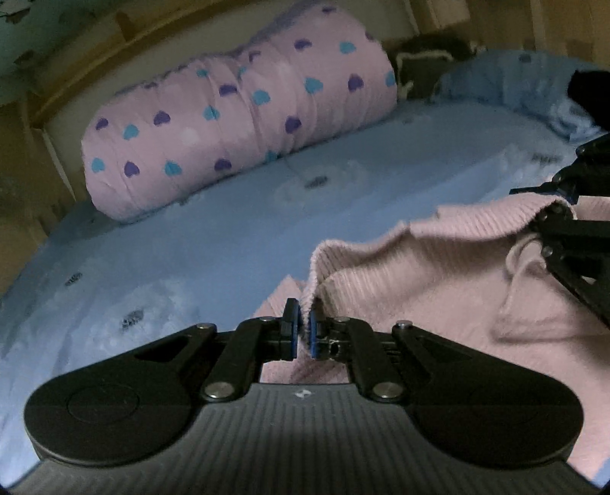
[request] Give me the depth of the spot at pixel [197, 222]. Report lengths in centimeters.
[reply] 50.8 cm
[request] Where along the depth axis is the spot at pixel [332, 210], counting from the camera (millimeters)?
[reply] 375 mm
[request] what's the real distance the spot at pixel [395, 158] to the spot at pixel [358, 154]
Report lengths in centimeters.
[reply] 10.2 cm
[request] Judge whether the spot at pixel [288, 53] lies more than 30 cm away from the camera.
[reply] Yes
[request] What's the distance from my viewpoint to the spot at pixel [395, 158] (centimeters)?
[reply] 47.2 cm
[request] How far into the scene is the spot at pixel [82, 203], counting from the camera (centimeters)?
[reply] 109.7 cm
